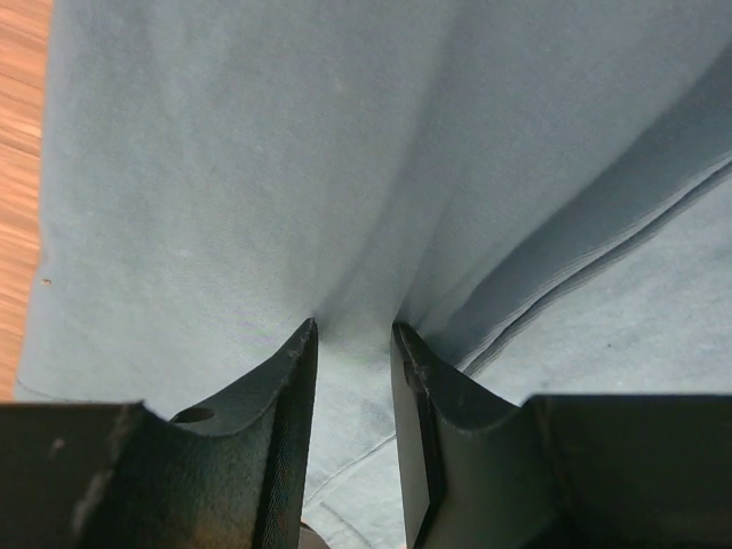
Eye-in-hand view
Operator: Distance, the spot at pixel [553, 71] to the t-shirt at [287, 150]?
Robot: 6.9 centimeters
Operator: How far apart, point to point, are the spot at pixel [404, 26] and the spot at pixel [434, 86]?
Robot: 1.5 centimeters
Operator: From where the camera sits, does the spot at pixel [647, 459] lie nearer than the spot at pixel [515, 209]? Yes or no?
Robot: yes
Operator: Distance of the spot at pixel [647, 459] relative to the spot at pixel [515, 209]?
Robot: 9.7 centimeters
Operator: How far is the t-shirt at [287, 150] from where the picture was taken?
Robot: 12.5 centimeters
